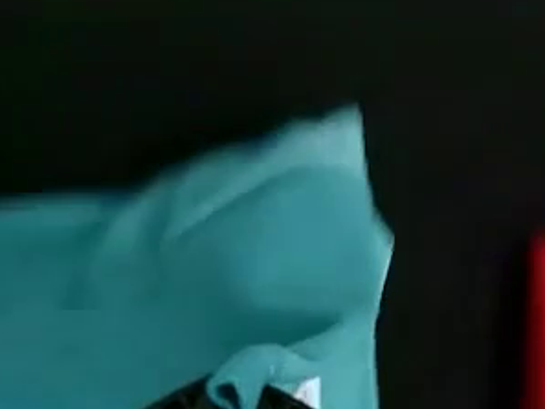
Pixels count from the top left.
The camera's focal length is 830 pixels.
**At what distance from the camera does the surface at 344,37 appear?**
It's 12.1 inches away.

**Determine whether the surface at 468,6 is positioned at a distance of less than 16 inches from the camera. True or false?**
true

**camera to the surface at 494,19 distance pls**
The depth is 12.4 inches.

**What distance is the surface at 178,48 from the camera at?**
Roughly 11.9 inches from the viewpoint.

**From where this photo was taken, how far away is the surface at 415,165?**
It's 11.3 inches away.

